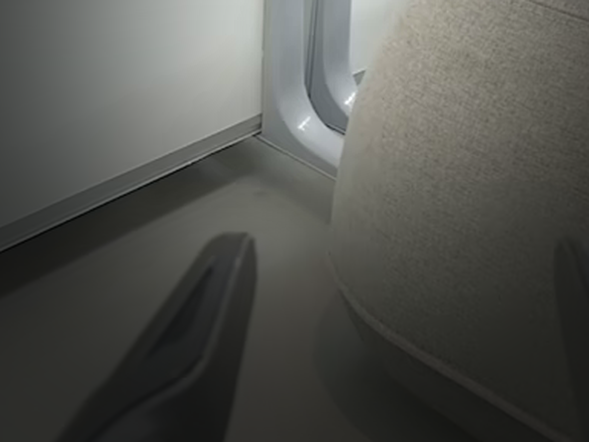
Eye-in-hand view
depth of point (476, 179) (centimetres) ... 35.6
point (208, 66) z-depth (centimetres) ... 63.2
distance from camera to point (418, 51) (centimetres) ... 37.8
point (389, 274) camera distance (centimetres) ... 42.6
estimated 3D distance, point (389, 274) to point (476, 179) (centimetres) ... 9.3
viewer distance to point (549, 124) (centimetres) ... 32.7
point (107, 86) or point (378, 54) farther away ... point (107, 86)
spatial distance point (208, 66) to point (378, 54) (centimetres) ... 25.0
